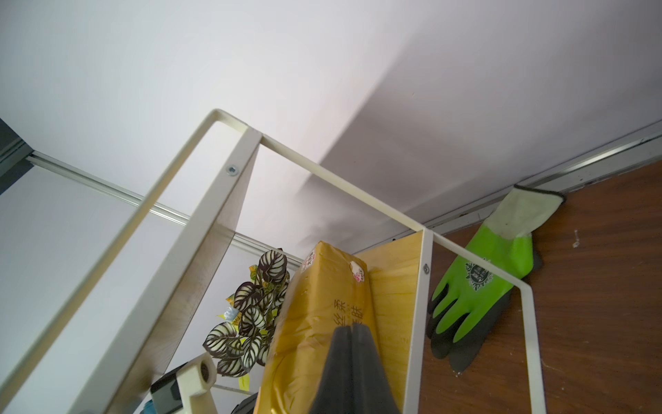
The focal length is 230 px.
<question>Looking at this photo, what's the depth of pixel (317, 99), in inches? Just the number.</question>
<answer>12.2</answer>
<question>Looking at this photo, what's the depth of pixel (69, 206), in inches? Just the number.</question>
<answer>26.5</answer>
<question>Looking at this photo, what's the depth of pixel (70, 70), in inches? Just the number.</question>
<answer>14.3</answer>
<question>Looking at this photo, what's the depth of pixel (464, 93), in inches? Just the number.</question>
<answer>10.3</answer>
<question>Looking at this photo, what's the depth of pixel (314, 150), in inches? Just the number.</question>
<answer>15.5</answer>
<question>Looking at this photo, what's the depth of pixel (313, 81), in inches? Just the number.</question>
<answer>11.4</answer>
